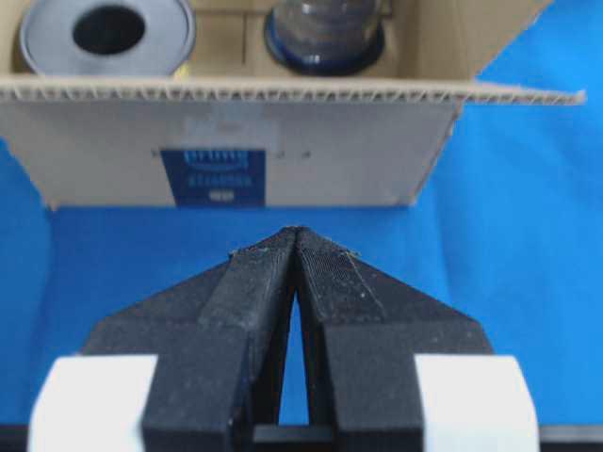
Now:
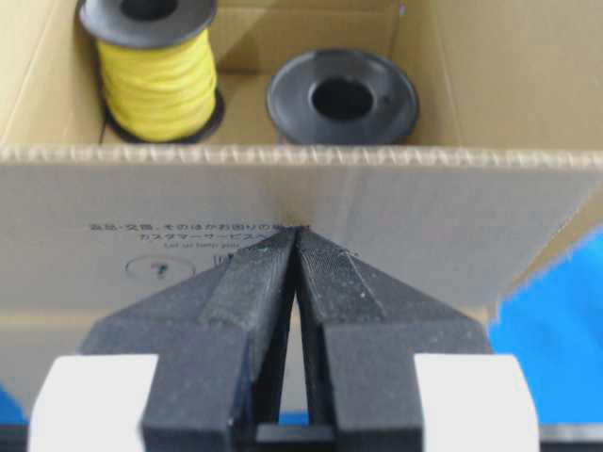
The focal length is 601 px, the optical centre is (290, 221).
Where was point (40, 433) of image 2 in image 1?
on the gripper
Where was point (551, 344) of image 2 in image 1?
[523, 156]
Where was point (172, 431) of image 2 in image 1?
on the gripper
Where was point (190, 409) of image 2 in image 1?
on the gripper
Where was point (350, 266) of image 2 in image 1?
on the gripper
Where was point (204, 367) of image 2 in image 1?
on the gripper
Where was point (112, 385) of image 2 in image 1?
on the gripper
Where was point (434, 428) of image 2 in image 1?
on the gripper
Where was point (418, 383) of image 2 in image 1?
on the gripper
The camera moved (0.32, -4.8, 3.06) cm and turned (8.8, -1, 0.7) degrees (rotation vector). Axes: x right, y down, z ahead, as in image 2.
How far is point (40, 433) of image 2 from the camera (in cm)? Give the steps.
Match in image 1: it moves with the camera, so can't triangulate
Depth ≈ 6.4 cm
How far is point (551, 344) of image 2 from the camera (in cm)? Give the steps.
Match in image 1: (523, 156)
Lens distortion: small
With the camera's turn undone = (523, 156) rotated by (-8.8, 1, -0.7) degrees = (534, 246)
Parallax in y = 246 - 344 = -98 px
Pixels from centre = 246 - 221 = 25 px
Depth = (focal length · move down - pixels from centre · move ahead) / parallax = (601 · (-4.8) - 25 · 3.06) / (-98) = (-2884.8 - 76.5) / (-98) = -2961.3 / (-98) = 30.2 cm
